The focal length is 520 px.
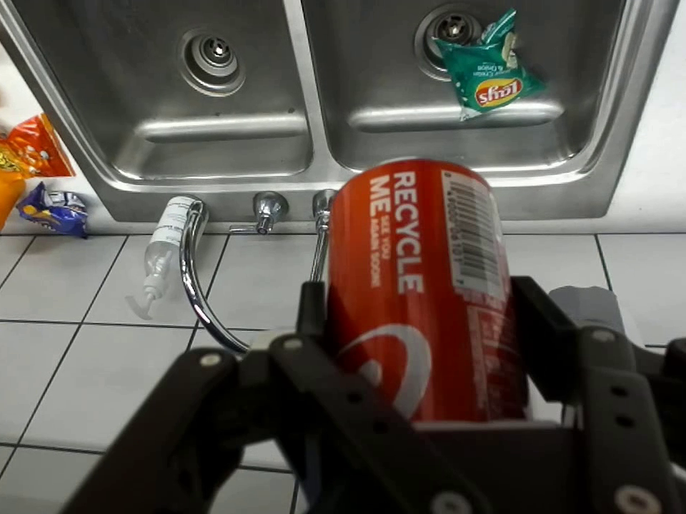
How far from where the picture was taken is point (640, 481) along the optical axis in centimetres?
7.4

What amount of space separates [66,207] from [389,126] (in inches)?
22.08

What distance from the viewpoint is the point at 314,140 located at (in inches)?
30.29

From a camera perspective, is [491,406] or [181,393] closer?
[181,393]

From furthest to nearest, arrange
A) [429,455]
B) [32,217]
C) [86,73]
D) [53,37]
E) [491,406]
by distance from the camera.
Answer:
[32,217] → [86,73] → [53,37] → [491,406] → [429,455]

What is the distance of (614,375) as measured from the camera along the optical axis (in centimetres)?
10.1

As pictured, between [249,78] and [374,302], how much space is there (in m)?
0.78

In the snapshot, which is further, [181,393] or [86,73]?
[86,73]

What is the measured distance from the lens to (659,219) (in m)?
0.80

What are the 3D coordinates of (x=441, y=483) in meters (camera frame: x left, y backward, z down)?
(-0.014, -0.073, 0.031)

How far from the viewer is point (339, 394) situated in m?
0.10

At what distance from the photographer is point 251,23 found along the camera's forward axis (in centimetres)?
77.1

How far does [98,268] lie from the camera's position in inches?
36.22

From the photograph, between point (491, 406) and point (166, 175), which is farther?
point (166, 175)

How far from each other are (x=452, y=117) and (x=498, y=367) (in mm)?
744

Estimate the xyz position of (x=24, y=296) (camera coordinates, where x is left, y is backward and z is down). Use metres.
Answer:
(0.560, -0.896, 0.070)

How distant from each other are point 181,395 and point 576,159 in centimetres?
75.0

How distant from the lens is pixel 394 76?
31.62 inches

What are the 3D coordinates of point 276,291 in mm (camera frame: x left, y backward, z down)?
(107, -840, 56)

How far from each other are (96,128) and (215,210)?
230 millimetres

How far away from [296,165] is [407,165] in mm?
695

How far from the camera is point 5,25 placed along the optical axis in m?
0.67

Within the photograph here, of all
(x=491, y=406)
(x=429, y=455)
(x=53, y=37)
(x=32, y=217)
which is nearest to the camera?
(x=429, y=455)
